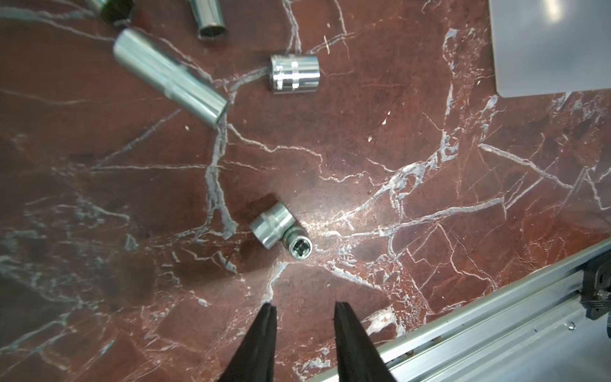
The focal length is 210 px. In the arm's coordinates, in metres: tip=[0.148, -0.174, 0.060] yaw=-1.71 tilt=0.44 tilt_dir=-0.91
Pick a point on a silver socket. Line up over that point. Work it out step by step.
Silver socket: at (272, 223)
Going straight down, the gripper lands at: (280, 258)
Offset right in the picture ≈ -0.008 m
Offset up in the picture ≈ 0.028 m
Picture right, in the arm's axes = (cos(yaw), sin(yaw)) = (cos(-1.71), sin(-1.71)) = (-0.139, -0.990)
Picture up, in the arm's axes = (-sin(yaw), cos(yaw)) = (0.990, -0.139)
Move = offset right × picture right + offset up × picture up = -0.008 × (-0.139, -0.990) + 0.028 × (0.990, -0.139) = (0.029, 0.004) m
Goal = tip + move = (0.148, -0.174) + (0.029, 0.004) = (0.177, -0.170) m
Distance to move = √(0.029² + 0.004²) = 0.029 m
Lined up before moving (within 0.02 m)? 0.029 ≥ 0.02, so no
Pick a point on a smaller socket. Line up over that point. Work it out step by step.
Smaller socket: at (298, 243)
Going straight down, the gripper lands at: (280, 258)
Offset right in the picture ≈ 0.006 m
Offset up in the picture ≈ 0.018 m
Picture right, in the arm's axes = (cos(yaw), sin(yaw)) = (cos(-1.71), sin(-1.71)) = (-0.139, -0.990)
Picture up, in the arm's axes = (-sin(yaw), cos(yaw)) = (0.990, -0.139)
Move = offset right × picture right + offset up × picture up = 0.006 × (-0.139, -0.990) + 0.018 × (0.990, -0.139) = (0.017, -0.008) m
Goal = tip + move = (0.148, -0.174) + (0.017, -0.008) = (0.165, -0.182) m
Distance to move = √(0.017² + (-0.008)²) = 0.019 m
Lined up before moving (within 0.02 m)? 0.019 < 0.02, so yes
